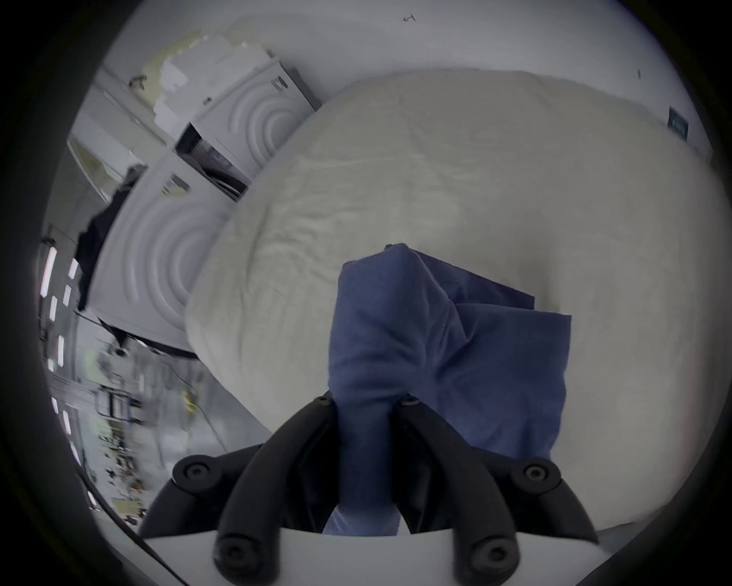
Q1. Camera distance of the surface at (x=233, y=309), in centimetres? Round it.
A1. approx. 37 cm

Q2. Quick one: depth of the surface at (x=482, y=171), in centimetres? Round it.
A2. approx. 25 cm

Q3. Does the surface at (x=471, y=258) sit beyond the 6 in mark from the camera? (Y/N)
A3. Y

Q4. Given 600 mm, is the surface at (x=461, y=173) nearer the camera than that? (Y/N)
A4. Y

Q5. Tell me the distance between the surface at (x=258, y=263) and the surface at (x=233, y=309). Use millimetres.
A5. approx. 104 mm

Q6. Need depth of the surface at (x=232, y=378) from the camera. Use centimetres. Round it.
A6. approx. 34 cm

